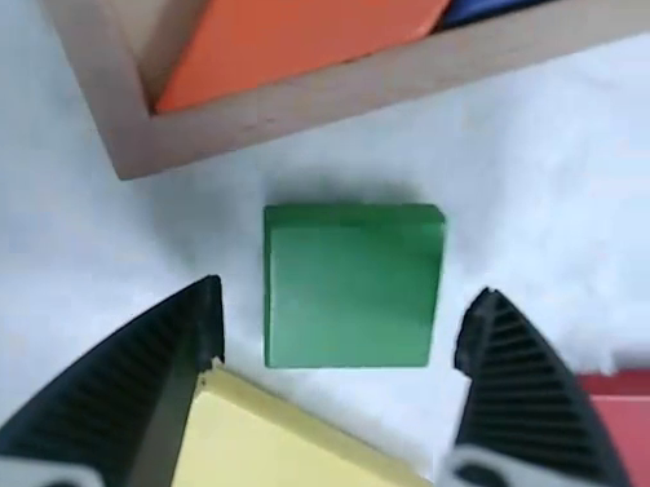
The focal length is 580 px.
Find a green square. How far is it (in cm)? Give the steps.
Position in the image: (353, 270)
Opposite edges: (265, 286), (437, 286)
Apparent size = 437 − 265 = 172 px
Actual size ≈ 3.3 cm
Depth = focal length × actual size ÷ apparent size = 580 × 3.3 ÷ 172 = 11.1 cm
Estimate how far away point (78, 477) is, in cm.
7.3
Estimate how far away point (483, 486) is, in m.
0.072
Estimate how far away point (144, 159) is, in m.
0.106
